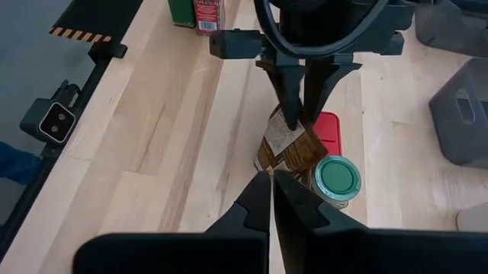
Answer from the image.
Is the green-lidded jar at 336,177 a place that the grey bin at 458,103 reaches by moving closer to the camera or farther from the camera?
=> closer
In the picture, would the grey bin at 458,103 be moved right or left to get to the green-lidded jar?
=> left
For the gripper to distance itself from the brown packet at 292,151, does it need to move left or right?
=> left
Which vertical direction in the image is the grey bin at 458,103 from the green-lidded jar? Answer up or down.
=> up
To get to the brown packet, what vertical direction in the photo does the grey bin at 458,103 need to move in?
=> down
